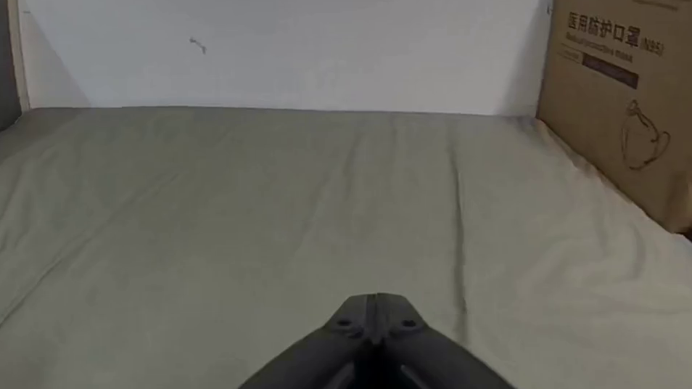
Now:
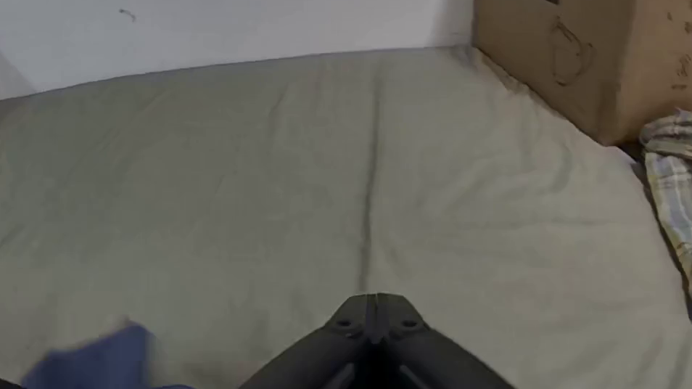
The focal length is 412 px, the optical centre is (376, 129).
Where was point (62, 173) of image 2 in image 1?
[120, 203]
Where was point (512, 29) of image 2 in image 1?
[583, 107]
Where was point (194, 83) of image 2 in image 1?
[260, 125]
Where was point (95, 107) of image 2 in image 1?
[155, 135]
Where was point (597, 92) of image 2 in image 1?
[669, 180]
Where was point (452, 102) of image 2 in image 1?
[526, 178]
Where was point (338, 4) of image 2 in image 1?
[411, 64]
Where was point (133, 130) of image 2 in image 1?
[199, 168]
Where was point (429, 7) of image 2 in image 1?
[499, 76]
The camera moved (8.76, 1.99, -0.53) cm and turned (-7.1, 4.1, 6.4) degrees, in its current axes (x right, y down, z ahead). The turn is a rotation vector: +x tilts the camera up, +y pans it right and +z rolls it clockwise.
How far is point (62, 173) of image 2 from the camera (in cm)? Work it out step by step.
In image 1: (120, 203)
Lens distortion: too large to triangulate
Estimated depth ≈ 54.0 cm
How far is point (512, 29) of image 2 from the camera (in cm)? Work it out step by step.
In image 1: (583, 107)
Lens distortion: too large to triangulate
Estimated depth ≈ 90.6 cm
